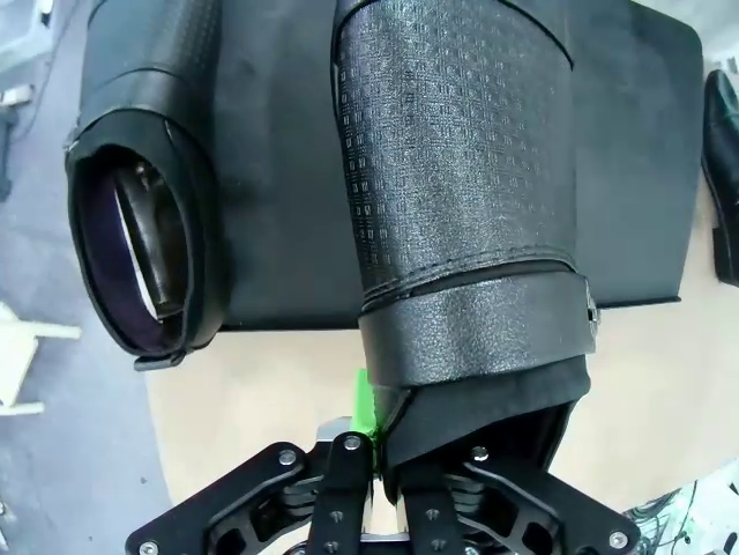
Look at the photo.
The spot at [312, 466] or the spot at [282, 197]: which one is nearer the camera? The spot at [312, 466].
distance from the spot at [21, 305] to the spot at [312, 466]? Roughly 159.5 cm.
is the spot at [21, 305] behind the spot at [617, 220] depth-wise Yes.
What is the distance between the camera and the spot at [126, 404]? Roughly 120.0 cm.
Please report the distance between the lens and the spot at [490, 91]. Roughly 9.3 cm.
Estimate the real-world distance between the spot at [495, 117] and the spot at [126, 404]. Roughly 146.8 cm.
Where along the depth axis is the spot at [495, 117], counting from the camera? Roughly 9.4 cm.
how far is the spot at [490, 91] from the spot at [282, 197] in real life Roughly 18.1 cm.
